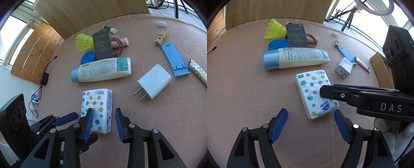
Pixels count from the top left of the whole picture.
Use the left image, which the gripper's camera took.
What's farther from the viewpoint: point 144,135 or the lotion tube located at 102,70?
the lotion tube located at 102,70
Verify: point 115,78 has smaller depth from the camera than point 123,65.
nope
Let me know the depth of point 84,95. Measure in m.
around 0.146 m
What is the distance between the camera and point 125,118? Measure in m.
around 0.092 m
